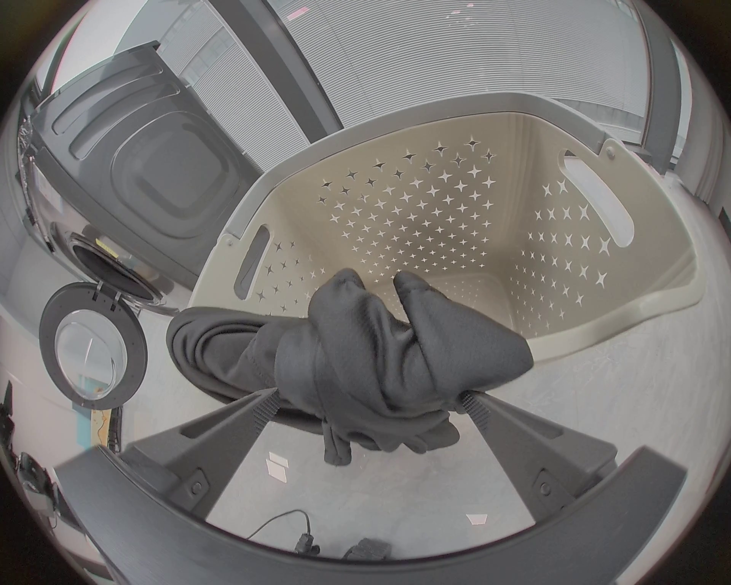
A straight line from the basket @ (488, 198) to the point at (455, 352) would be 27.0 cm long.
Along the camera's viewing axis, the basket @ (488, 198) is 24.3 cm out.
Looking through the camera, the point at (190, 246) is about 29.4 cm away.
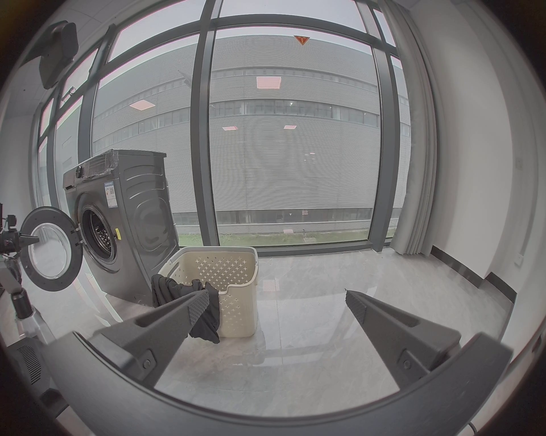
A straight line from the point at (266, 304) to the grey washing machine @ (137, 199) would be 84.4 cm long.
Along the camera's viewing axis, the beige laundry basket @ (238, 272) is 69.4 cm out.
Looking through the camera, the grey washing machine @ (137, 199) is about 53.5 cm away.
